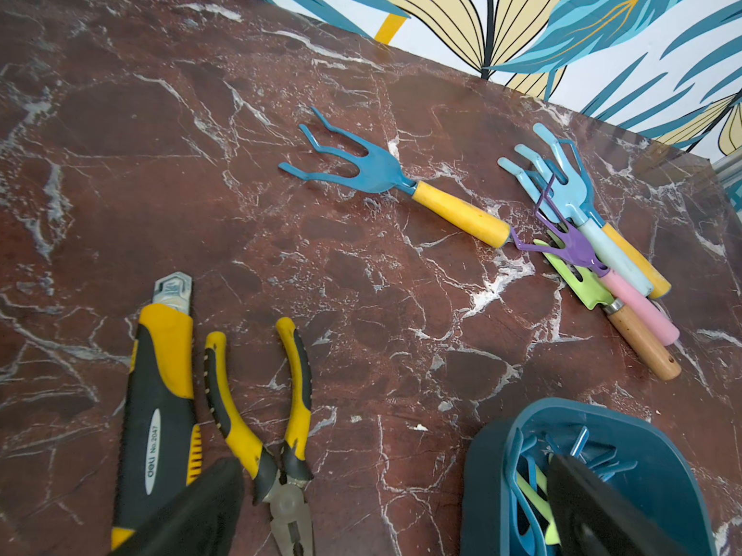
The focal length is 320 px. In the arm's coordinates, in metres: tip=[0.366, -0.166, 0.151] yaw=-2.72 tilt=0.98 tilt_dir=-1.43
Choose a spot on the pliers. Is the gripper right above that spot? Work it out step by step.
Pliers: at (278, 478)
Where the gripper would land: (315, 462)
Error right in the image: about -0.022 m
Error up in the image: about -0.009 m
Image right, in the arm's axes = (cos(yaw), sin(yaw)) = (cos(-2.72), sin(-2.72)) = (-0.912, -0.409)
Image up, in the arm's axes = (-sin(yaw), cos(yaw)) = (0.409, -0.912)
Move = error right * image right + error up * image up = -0.022 * (-0.912, -0.409) + (-0.009) * (0.409, -0.912) = (0.016, 0.017) m
New position = tip + move = (0.366, -0.166) + (0.016, 0.017) = (0.382, -0.149) m
Distance to move = sqrt(0.016^2 + 0.017^2) = 0.023 m
Lined up (within 0.02 m)? 0.023 >= 0.02, so no
